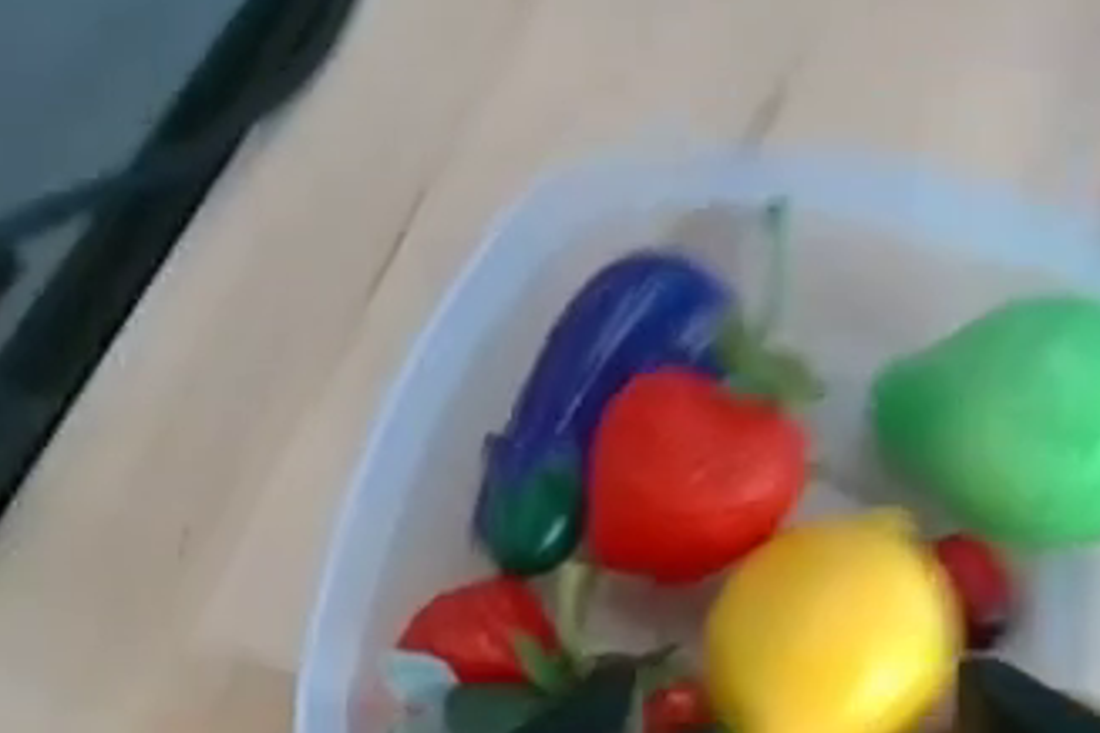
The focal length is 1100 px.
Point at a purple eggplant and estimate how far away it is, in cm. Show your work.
Location: (593, 361)
Endpoints: (478, 536), (702, 267)
Apparent size = √((702 - 478)² + (536 - 267)²) = 350 px
Actual size ≈ 6.8 cm
Distance = focal length · actual size / apparent size = 1100 · 6.8 / 350 = 21.4 cm
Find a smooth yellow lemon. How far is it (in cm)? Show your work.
Location: (829, 657)
Endpoints: (707, 690), (958, 641)
Apparent size = √((958 - 707)² + (690 - 641)²) = 256 px
Actual size ≈ 4.3 cm
Distance = focal length · actual size / apparent size = 1100 · 4.3 / 256 = 18.5 cm
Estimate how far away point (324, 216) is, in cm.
26.3
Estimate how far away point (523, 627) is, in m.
0.190
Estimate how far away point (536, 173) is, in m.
0.272
